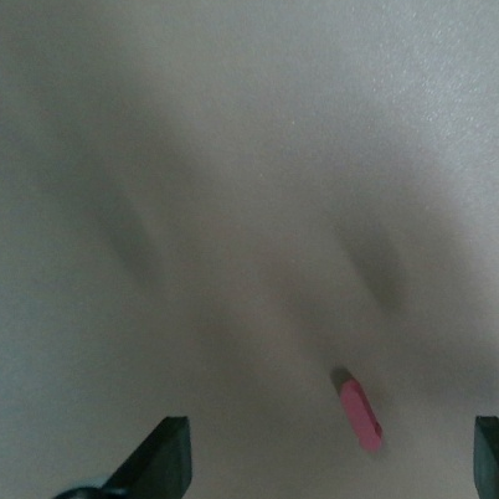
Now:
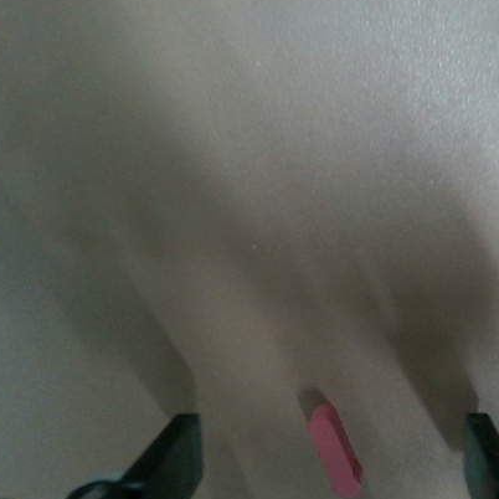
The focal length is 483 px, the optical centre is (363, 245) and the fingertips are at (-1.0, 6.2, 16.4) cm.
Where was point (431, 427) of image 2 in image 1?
[435, 394]
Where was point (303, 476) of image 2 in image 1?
[336, 437]
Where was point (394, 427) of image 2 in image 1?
[405, 395]
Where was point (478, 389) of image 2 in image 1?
[470, 363]
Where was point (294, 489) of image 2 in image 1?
[329, 448]
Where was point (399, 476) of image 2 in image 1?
[411, 433]
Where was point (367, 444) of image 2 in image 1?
[385, 409]
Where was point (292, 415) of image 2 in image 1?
[323, 389]
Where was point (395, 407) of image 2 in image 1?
[406, 380]
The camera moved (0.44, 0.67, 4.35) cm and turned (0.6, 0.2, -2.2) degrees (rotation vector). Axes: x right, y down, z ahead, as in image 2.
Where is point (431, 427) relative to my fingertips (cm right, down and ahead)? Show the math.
Match in image 1: (435, 394)
Lens distortion: small
With the camera's turn undone = (435, 394) rotated by (-0.6, -0.2, 2.2) degrees = (428, 402)
Parallax in y = 402 - 427 = -25 px
Pixels from centre = 402 - 245 = 157 px
Depth = (focal length * move down - pixels from centre * move ahead) / parallax = (483 * 0.67 - 157 * 4.35) / (-25) = (323.61 - 682.95) / (-25) = -359.34 / (-25) = 14.4 cm
Right of the camera = (x - centre x) * depth / focal length = (431 - 363) * 14.4 / 483 = 2.0 cm
Down from the camera = (y - centre y) * depth / focal length = (427 - 245) * 14.4 / 483 = 5.4 cm
Offset = (right, down, depth) - fingertips = (2.0, 5.4, 14.4) - (-1.0, 6.2, 16.4) = (3.0, -0.8, -2.0) cm
Between the fingers? maybe
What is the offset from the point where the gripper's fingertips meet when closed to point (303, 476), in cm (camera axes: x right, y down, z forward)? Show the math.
Match in image 1: (336, 437)
Lens distortion: small
With the camera's turn undone = (336, 437) rotated by (-0.6, -0.2, 2.2) degrees = (327, 442)
Parallax in y = 442 - 476 = -34 px
Pixels from centre = 442 - 245 = 197 px
Depth = (focal length * move down - pixels from centre * move ahead) / parallax = (483 * 0.67 - 197 * 4.35) / (-34) = (323.61 - 856.95) / (-34) = -533.34 / (-34) = 15.7 cm
Right of the camera = (x - centre x) * depth / focal length = (303 - 363) * 15.7 / 483 = -2.0 cm
Down from the camera = (y - centre y) * depth / focal length = (476 - 245) * 15.7 / 483 = 7.5 cm
Offset = (right, down, depth) - fingertips = (-2.0, 7.5, 15.7) - (-1.0, 6.2, 16.4) = (-1.0, 1.3, -0.7) cm
Between the fingers? maybe
